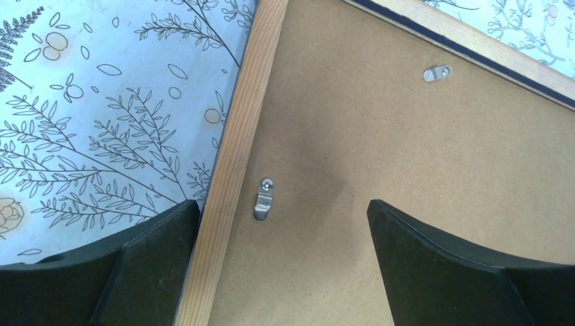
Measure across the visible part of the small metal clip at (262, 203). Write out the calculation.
Actual span ≈ 2.4 cm
Opposite edges: (259, 221), (268, 178)
Span in the image = √((268 − 259)² + (221 − 178)²) = 44 px
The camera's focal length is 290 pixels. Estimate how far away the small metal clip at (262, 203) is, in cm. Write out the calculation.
Depth = focal length × actual span ÷ span in the image = 290 × 2.4 ÷ 44 = 15.8 cm
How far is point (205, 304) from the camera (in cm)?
14.1
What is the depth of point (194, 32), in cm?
15.5
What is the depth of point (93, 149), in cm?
14.0
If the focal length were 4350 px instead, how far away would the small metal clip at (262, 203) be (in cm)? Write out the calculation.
Depth = focal length × actual span ÷ span in the image = 4350 × 2.4 ÷ 44 = 237.3 cm
